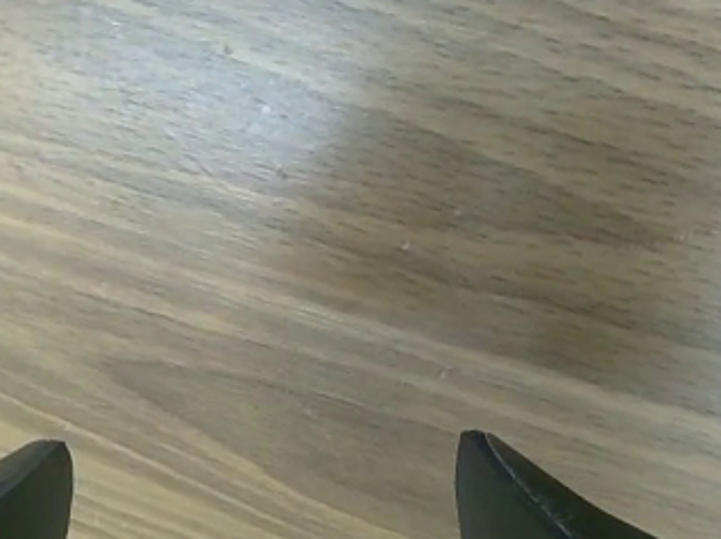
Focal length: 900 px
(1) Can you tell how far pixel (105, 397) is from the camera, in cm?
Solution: Seen from the camera, pixel (105, 397) lies at a depth of 20.3 centimeters.
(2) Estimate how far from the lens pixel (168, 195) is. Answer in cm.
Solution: From where the picture was taken, pixel (168, 195) is about 17.4 centimeters away.
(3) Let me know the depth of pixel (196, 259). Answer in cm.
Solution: Along the camera's viewing axis, pixel (196, 259) is 17.8 centimeters out.
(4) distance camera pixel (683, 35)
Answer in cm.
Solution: Pixel (683, 35) is at a depth of 13.5 centimeters.
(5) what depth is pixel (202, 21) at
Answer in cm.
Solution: Pixel (202, 21) lies at roughly 15.6 centimeters from the camera.
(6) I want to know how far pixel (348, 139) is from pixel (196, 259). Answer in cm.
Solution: The Euclidean distance from pixel (348, 139) to pixel (196, 259) measures 4.2 centimeters.
